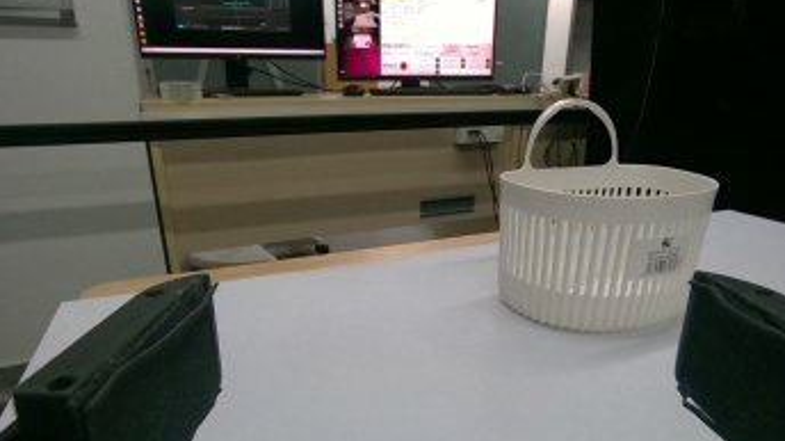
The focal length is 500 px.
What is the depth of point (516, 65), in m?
4.821
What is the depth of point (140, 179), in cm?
130.1
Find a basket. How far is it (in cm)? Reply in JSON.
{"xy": [605, 247], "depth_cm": 32.6}
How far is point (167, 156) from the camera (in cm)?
132.8
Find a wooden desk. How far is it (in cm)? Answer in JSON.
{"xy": [343, 161], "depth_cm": 151.8}
